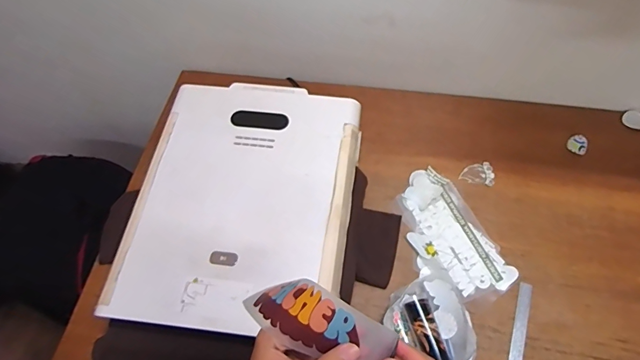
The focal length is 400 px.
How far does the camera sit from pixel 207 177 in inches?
30.93

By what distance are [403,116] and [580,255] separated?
1.753 ft

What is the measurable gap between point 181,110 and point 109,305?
0.406 meters

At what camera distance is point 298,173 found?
0.779 m

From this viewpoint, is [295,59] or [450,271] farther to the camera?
[295,59]

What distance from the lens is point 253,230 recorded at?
0.727 meters

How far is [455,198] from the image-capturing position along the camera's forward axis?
36.41 inches

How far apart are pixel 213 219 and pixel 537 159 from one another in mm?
781

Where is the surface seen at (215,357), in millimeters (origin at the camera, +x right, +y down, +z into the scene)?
(-174, 296, 665)

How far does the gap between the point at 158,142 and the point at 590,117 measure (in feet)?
3.495

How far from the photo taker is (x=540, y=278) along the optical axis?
0.823 m

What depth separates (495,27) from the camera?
0.961 metres

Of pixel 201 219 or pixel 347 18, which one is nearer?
pixel 201 219

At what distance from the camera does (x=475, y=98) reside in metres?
1.086

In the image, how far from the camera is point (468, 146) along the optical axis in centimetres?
100.8

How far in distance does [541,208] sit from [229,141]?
2.364 feet

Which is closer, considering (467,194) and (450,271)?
(450,271)

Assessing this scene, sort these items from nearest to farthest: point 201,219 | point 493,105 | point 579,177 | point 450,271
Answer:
point 201,219 < point 450,271 < point 579,177 < point 493,105

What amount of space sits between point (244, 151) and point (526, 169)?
0.678 m

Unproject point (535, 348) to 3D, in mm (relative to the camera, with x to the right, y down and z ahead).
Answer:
(430, 336, 766)

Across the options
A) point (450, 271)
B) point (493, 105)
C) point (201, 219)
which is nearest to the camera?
point (201, 219)

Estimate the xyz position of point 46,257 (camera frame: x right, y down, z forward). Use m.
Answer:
(-1.109, 0.315, 1.663)

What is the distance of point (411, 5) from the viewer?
987 mm
